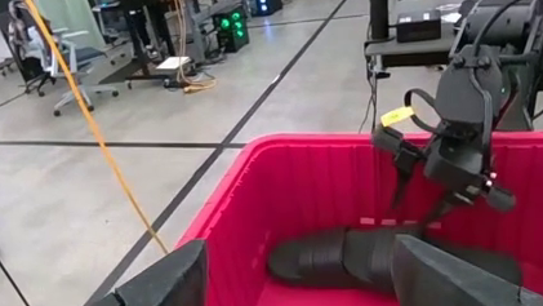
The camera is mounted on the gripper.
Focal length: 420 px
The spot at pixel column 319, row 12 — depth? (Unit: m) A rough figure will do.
5.93 meters.
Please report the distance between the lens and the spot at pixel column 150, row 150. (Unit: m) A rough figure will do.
3.18 meters.
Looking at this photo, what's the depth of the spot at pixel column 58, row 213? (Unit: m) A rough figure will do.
2.60 meters.
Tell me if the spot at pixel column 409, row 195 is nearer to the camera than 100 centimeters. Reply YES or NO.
YES.
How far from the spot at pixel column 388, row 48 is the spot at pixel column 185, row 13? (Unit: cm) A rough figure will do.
397 centimeters.
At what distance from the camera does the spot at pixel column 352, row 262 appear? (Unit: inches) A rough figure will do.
23 inches.
